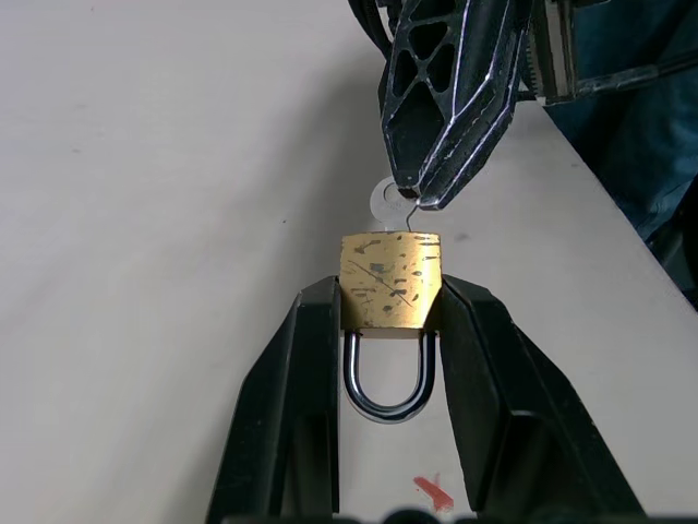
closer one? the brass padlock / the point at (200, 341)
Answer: The brass padlock.
